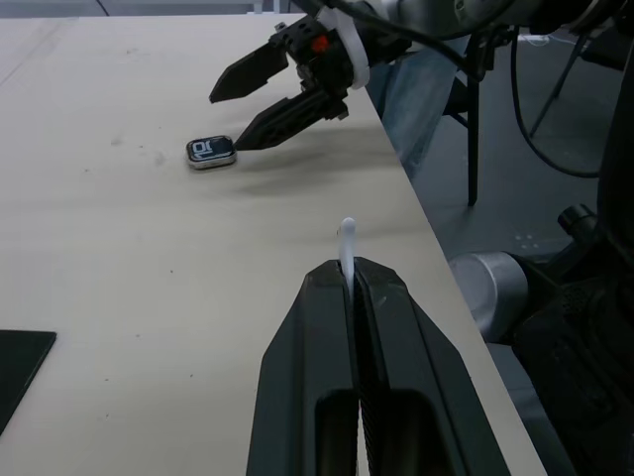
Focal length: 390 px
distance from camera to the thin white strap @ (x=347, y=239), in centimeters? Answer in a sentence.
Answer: The depth of the thin white strap @ (x=347, y=239) is 9.1 centimeters.
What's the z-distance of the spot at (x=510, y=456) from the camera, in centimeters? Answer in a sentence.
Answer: The spot at (x=510, y=456) has a depth from the camera of 17.6 centimeters.
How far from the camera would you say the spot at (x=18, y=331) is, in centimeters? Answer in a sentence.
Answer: The spot at (x=18, y=331) has a depth from the camera of 21.5 centimeters.
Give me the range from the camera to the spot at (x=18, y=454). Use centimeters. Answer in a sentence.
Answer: In this image, the depth of the spot at (x=18, y=454) is roughly 17.3 centimeters.
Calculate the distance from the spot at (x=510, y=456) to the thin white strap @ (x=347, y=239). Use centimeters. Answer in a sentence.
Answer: The straight-line distance between the spot at (x=510, y=456) and the thin white strap @ (x=347, y=239) is 15.7 centimeters.
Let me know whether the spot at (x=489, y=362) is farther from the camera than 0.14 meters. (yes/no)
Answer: Yes
